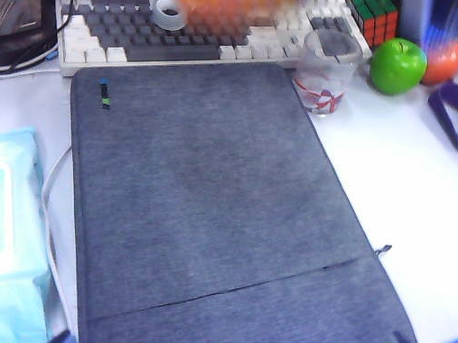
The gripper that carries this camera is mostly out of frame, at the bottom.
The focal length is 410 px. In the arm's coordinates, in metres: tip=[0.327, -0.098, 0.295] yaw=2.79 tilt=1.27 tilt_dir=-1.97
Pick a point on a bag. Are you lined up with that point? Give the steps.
Bag: pixel (218, 227)
Where the gripper would land, going straight down: below the picture
Gap right in the picture ~ -0.006 m
Gap up in the picture ~ 0.200 m
Picture right, in the arm's axes = (cos(yaw), sin(yaw)) = (cos(2.79), sin(2.79)) = (-0.939, 0.344)
Picture up, in the arm's axes = (-sin(yaw), cos(yaw)) = (-0.344, -0.939)
Move = gap right * picture right + gap up * picture up = -0.006 * (-0.939, 0.344) + 0.200 * (-0.344, -0.939) = (-0.063, -0.190) m
New position = tip + move = (0.327, -0.098) + (-0.063, -0.190) = (0.264, -0.288) m
Length of the move = sqrt((-0.063)**2 + (-0.190)**2) = 0.200 m
Lined up (within 0.02 m)? 0.200 >= 0.02, so no
